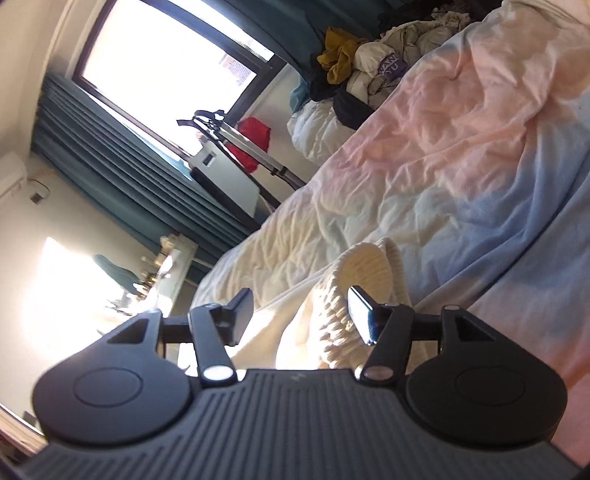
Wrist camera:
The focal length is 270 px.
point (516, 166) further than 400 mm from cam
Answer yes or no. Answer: no
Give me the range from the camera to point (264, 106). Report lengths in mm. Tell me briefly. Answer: Point (264, 106) appears at a camera distance of 1525 mm.
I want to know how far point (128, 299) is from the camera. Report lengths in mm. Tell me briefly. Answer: Point (128, 299) is at a depth of 1620 mm.
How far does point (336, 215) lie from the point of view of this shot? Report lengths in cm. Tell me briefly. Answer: The camera sees point (336, 215) at a depth of 47.7 cm.
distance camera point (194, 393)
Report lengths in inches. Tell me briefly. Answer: The distance between the lens and point (194, 393) is 2.0 in.
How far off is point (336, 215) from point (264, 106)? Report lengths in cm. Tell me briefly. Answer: As the crow flies, point (264, 106) to point (336, 215) is 130.0 cm.
